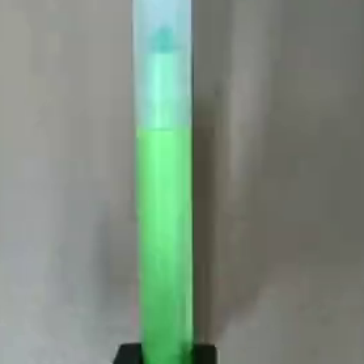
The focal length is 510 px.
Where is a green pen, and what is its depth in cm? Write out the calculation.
Pixel: (162, 227)
Endpoints: (136, 219), (191, 219)
Span in pixels = 191 - 136 = 55 px
Physical span ~ 1.5 cm
Depth = focal length * physical span / span in pixels = 510 * 1.5 / 55 = 13.9 cm
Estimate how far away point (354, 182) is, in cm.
17.6
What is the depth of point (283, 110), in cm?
17.5
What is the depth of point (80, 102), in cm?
18.3
